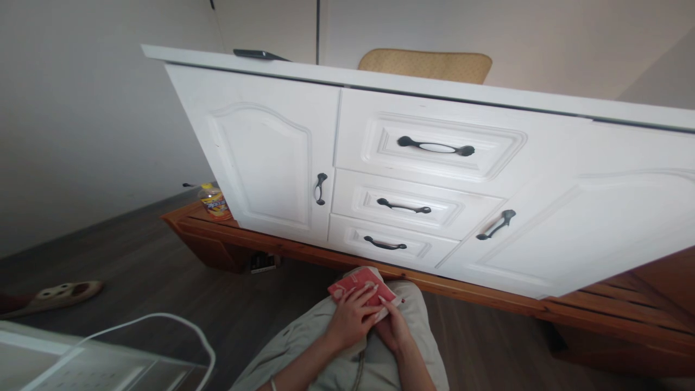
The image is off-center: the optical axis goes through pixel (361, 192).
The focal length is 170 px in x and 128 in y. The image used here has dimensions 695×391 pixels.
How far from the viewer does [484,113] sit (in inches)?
10.41

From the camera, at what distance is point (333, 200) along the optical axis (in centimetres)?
49.5

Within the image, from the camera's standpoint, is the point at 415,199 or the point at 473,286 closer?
the point at 415,199

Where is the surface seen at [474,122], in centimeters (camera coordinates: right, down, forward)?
(18.5, -15.3, 27.6)

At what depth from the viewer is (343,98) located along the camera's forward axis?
0.30m

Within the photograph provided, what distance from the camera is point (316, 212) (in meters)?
0.55

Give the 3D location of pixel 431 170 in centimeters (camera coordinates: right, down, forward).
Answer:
(14.7, -6.2, 35.4)

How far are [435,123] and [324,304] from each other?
64.1 cm

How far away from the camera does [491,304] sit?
2.107 feet

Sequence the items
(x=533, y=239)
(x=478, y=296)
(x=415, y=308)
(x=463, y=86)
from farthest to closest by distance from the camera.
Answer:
(x=478, y=296), (x=415, y=308), (x=533, y=239), (x=463, y=86)

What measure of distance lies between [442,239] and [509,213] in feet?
0.64

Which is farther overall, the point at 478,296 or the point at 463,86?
the point at 478,296

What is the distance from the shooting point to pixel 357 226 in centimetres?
54.5

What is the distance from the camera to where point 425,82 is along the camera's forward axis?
0.26m

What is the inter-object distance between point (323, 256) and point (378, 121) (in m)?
0.64

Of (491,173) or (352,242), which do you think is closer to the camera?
(491,173)

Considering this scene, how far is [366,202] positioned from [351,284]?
1.069ft

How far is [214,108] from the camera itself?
1.271ft

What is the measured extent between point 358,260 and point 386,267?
0.365 ft

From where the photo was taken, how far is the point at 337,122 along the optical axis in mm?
338

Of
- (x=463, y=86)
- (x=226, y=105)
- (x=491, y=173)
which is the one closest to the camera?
(x=463, y=86)

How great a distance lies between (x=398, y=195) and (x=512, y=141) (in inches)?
9.86

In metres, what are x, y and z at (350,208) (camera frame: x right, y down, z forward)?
(-0.034, 0.062, 0.500)
